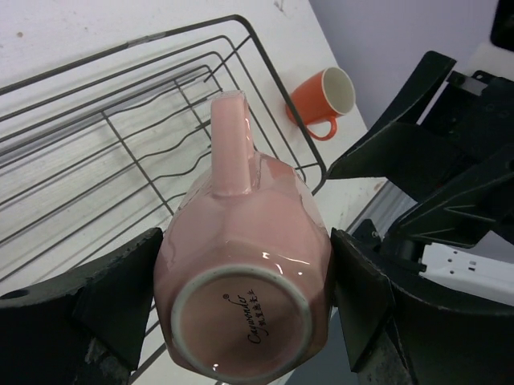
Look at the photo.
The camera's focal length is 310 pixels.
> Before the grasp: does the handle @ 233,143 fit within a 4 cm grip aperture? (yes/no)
yes
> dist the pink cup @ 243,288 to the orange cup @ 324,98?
44.2 cm
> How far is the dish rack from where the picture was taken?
38.9 cm
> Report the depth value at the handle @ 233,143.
13.9 cm
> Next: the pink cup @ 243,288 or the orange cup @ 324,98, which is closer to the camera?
the pink cup
